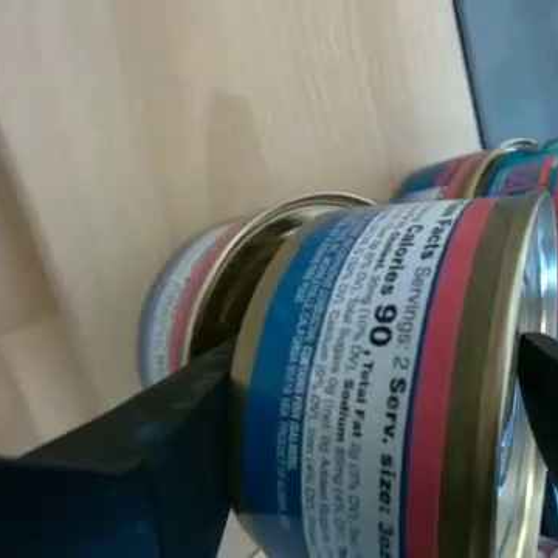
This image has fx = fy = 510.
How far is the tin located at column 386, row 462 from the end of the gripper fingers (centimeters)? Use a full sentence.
The distance from the fingertips to the tin located at column 386, row 462 is 3.8 centimeters.
